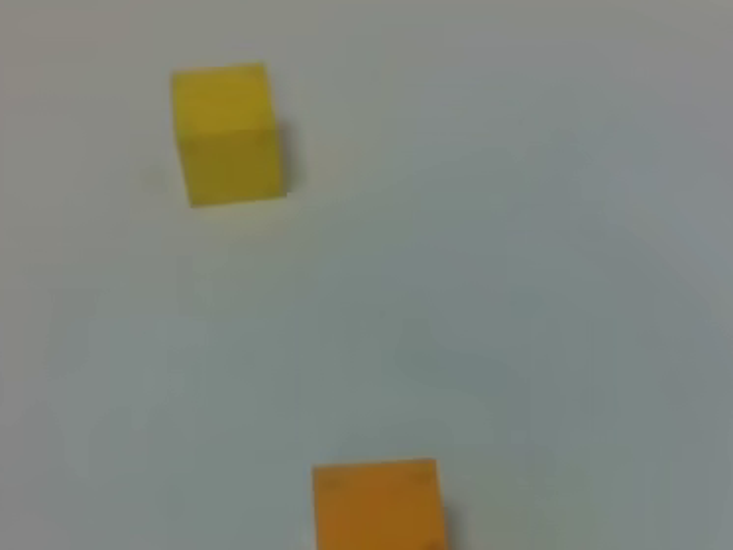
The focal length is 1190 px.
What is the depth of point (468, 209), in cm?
50.0
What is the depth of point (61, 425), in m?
0.43
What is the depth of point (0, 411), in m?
0.43
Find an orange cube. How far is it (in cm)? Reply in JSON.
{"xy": [378, 545], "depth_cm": 35.8}
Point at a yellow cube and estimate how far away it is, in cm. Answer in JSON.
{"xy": [226, 132], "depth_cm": 46.7}
